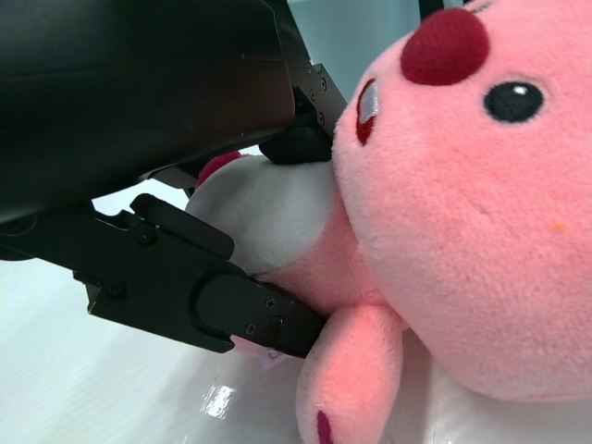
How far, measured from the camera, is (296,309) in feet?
0.353

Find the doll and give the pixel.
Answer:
[462, 203]

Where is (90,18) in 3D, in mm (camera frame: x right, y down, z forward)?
(-33, -32, 56)

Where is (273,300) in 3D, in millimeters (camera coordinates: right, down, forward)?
(-8, 21, 101)

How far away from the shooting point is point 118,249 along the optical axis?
0.077 m

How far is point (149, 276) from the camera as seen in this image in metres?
0.081

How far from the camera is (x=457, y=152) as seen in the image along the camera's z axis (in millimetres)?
78

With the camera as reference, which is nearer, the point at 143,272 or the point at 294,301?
the point at 143,272

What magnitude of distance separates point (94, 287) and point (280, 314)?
4.8 cm

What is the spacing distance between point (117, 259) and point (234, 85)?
0.044 metres

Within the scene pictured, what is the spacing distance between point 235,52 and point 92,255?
5.0 centimetres

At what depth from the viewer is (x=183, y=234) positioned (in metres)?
0.088

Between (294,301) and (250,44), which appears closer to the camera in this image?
(250,44)

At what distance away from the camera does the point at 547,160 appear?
0.070 meters

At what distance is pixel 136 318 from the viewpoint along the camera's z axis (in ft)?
0.265

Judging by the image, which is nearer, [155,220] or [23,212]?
[23,212]

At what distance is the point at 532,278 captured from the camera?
0.072m
